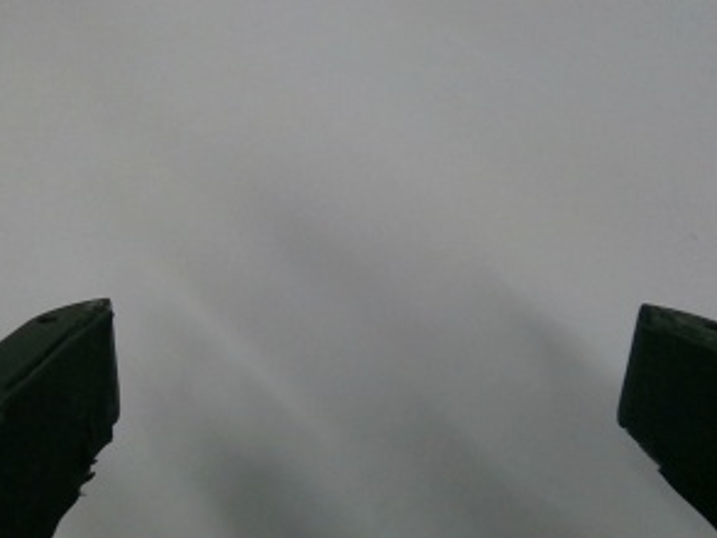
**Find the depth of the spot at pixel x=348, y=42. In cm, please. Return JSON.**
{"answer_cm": 19.7}

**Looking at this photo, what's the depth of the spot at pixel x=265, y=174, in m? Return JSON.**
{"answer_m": 0.162}

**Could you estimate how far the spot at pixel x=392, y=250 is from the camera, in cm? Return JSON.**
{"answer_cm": 15.1}

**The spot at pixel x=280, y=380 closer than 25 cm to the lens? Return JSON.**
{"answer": true}

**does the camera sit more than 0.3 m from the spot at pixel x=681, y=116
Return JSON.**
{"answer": false}

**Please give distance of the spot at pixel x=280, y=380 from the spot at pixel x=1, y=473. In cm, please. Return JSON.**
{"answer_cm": 7.5}

